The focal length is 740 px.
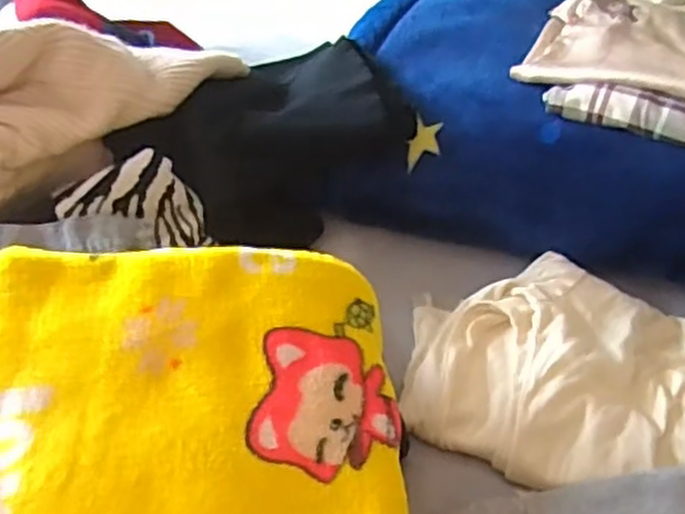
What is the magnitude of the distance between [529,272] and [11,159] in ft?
1.694

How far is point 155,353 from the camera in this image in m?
0.508

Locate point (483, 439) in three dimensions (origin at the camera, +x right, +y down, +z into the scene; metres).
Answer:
(0.126, 0.163, 0.647)

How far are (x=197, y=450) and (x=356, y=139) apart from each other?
41.3 cm

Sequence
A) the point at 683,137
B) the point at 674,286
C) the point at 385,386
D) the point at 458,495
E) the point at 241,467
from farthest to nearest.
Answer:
1. the point at 674,286
2. the point at 683,137
3. the point at 458,495
4. the point at 385,386
5. the point at 241,467

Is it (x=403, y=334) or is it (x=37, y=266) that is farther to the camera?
(x=403, y=334)

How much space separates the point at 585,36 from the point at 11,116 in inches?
23.89

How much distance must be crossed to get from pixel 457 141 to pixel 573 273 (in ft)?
0.601

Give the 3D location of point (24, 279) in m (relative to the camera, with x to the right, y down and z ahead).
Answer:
(-0.216, 0.016, 0.536)

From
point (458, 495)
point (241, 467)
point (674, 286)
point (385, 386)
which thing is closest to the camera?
point (241, 467)

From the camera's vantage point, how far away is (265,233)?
808 mm

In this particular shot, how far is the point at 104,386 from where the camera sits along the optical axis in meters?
0.497

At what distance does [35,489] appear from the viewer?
0.462 meters

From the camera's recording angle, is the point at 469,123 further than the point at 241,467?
Yes

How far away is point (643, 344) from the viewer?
0.705 m

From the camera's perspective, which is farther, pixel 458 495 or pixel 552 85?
pixel 552 85

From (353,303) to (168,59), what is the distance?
402 mm

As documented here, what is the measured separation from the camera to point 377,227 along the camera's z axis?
0.851 metres

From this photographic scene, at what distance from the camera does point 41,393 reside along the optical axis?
49.6cm

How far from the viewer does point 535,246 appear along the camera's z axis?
770 mm

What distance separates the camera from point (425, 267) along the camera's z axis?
0.808 m

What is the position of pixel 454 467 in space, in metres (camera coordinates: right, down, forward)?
(0.099, 0.186, 0.644)

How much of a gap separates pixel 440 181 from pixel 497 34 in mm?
218
